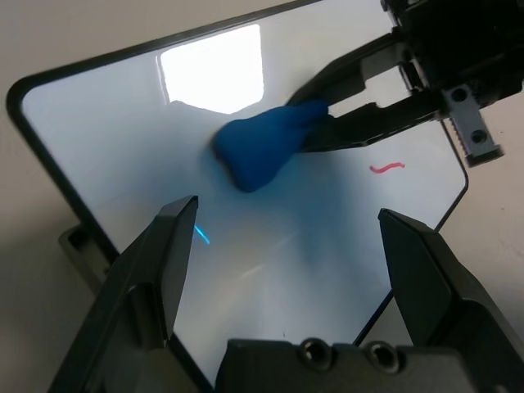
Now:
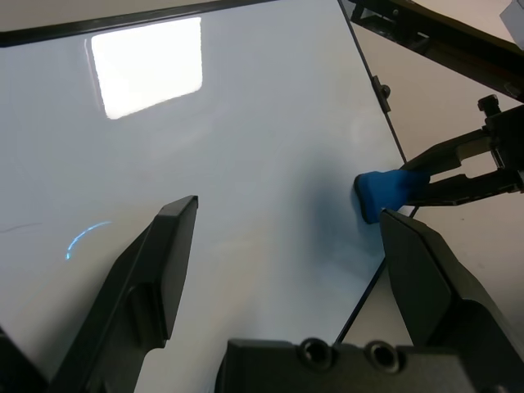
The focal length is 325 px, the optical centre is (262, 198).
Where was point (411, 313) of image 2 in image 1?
on the gripper
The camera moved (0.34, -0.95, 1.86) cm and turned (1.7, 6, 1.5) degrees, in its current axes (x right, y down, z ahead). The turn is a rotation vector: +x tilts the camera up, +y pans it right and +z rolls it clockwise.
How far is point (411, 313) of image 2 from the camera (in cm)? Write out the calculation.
Same point in image 1: it moves with the camera, so can't triangulate
Depth by eye ≈ 9.7 cm
